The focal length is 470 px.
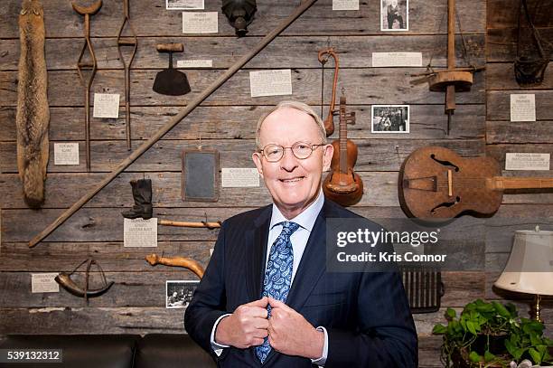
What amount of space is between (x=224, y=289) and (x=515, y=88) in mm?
2070

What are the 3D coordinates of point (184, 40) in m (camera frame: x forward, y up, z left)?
(2.60, 0.80, 0.51)

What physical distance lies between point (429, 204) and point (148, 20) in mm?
1823

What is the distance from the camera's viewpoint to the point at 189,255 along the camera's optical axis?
8.48 ft

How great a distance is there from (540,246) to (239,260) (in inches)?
61.5

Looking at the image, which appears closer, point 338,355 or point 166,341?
point 338,355

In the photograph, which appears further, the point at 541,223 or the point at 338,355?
the point at 541,223

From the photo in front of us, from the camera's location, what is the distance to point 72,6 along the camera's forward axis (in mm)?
2607

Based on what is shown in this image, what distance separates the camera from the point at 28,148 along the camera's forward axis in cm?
254

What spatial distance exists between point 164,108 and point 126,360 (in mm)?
1315

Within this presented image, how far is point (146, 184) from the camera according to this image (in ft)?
8.38

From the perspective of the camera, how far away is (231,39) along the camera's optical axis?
2596 mm

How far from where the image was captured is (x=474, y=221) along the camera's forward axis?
2611 millimetres

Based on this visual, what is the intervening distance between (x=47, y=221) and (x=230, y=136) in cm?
113

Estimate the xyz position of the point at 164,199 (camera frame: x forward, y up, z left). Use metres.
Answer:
(2.60, -0.09, 0.62)

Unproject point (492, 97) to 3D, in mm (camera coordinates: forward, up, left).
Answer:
(2639, 488, -1218)

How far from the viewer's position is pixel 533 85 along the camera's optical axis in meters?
2.63

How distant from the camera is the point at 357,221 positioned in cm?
149

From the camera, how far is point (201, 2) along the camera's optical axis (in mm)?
2594

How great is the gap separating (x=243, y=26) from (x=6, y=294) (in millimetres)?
1963

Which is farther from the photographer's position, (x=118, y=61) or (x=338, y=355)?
(x=118, y=61)
